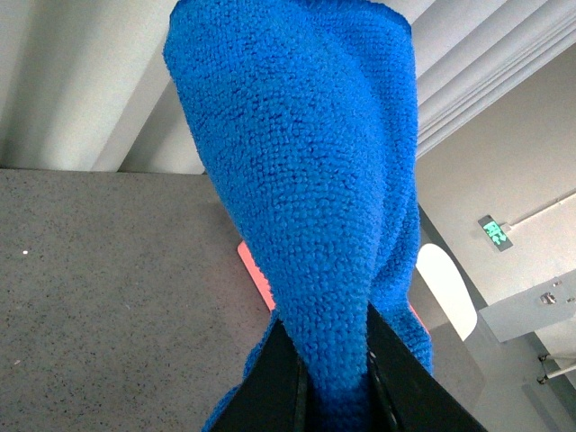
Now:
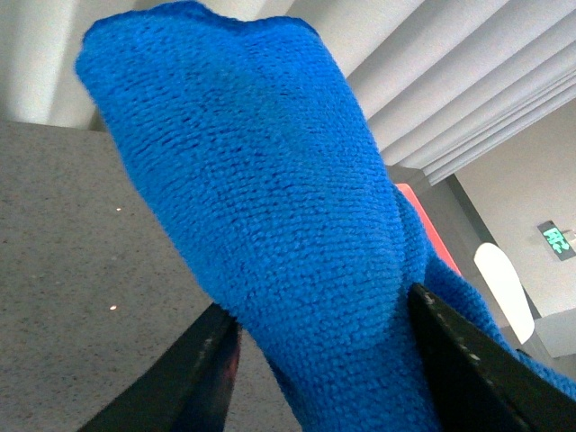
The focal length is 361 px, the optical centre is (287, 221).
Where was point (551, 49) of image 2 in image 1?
[458, 67]
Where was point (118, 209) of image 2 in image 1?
[24, 252]
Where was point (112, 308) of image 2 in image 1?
[16, 363]
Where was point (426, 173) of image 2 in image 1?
hidden
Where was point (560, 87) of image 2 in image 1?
[473, 99]
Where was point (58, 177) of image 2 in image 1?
out of view
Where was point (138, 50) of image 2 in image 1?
moved
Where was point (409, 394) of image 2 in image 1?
moved
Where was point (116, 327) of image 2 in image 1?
[20, 383]
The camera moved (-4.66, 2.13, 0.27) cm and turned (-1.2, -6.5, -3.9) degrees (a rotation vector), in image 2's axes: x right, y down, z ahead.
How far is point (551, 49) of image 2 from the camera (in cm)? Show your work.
In image 1: (458, 67)
Lens distortion: small
Without the rotation = (458, 67) rotated by (1.2, 6.5, 3.9) degrees = (525, 62)
Parallax in x = 525 - 551 = -26 px
Pixels from centre = 525 - 287 = 238 px
Depth = (focal length · move right - pixels from centre · move ahead) / parallax = (361 · (-4.66) - 238 · 0.27) / (-26) = (-1682.26 - 64.26) / (-26) = -1746.52 / (-26) = 67.2 cm
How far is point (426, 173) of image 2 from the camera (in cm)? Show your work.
In image 1: hidden, so can't triangulate
Depth by eye ≈ 111.4 cm
